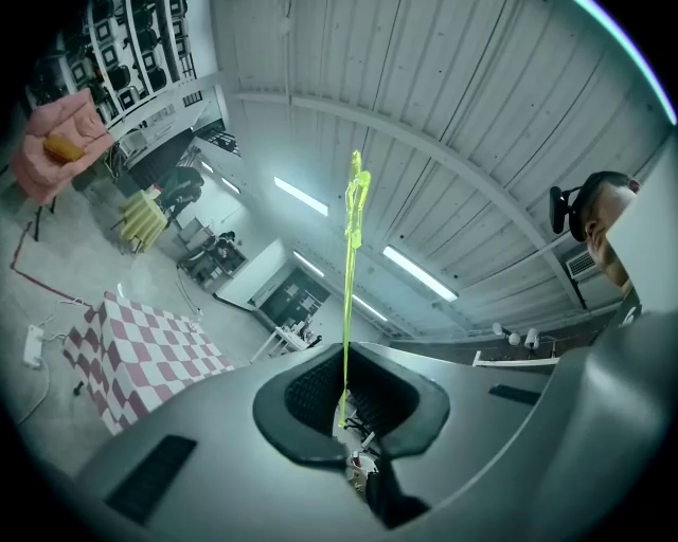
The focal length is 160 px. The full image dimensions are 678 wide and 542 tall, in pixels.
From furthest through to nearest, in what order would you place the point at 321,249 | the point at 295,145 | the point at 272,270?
the point at 272,270 → the point at 321,249 → the point at 295,145

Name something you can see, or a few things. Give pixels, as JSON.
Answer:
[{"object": "star stick", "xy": [349, 276]}]

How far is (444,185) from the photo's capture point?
1347mm

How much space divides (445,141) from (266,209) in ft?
15.419

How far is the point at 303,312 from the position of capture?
480.9cm

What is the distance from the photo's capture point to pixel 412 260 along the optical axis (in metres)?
1.986

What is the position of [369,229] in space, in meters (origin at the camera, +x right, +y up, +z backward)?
(0.459, 0.637, -2.567)

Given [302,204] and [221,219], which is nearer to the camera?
[302,204]

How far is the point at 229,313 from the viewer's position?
3286 millimetres

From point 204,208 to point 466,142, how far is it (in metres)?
5.987

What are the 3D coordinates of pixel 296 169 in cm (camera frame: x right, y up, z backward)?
(-80.1, 174.3, -252.8)

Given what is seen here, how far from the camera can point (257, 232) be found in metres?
4.109

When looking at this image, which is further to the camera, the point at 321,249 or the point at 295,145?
the point at 321,249

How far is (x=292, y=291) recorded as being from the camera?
496.4 centimetres

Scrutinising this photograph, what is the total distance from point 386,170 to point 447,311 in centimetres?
255.2

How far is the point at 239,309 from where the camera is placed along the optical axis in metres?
4.327

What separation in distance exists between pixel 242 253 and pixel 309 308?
8.383 ft

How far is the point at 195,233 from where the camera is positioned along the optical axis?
11.618 feet
